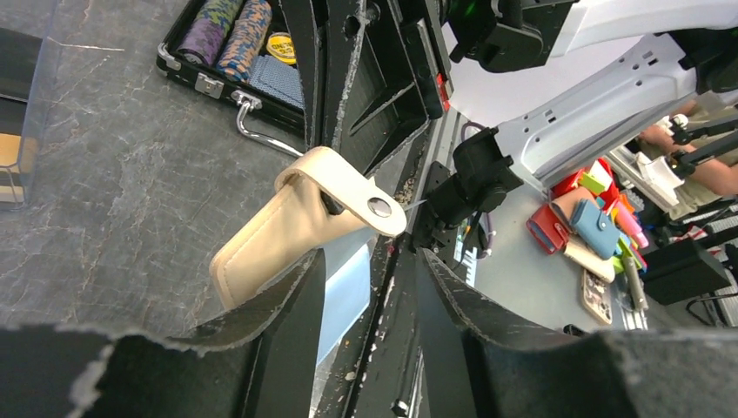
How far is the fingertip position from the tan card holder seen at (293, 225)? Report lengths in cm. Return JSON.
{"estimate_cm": 3.2}
